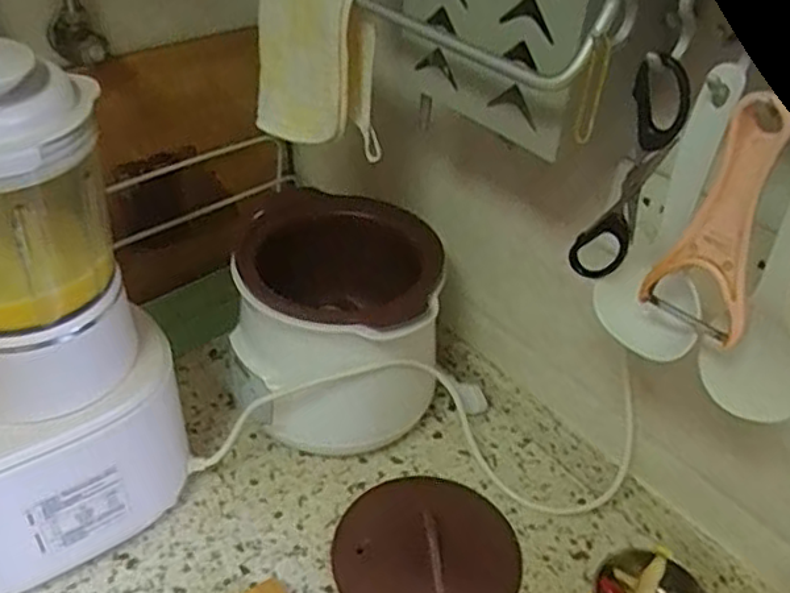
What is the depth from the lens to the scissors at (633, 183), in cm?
46.5
